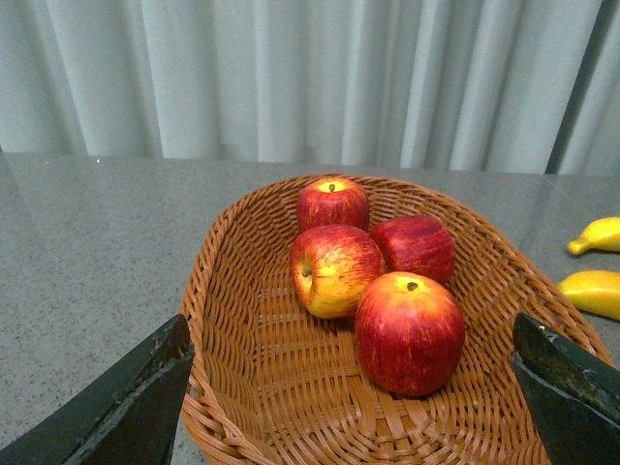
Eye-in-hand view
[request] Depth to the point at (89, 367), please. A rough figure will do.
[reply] approx. 0.27 m
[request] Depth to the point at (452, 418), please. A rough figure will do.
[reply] approx. 0.23 m
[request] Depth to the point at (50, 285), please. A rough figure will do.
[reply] approx. 0.35 m
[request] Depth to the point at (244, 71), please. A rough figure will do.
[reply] approx. 0.61 m
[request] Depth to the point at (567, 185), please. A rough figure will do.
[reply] approx. 0.60 m
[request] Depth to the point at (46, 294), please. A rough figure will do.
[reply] approx. 0.34 m
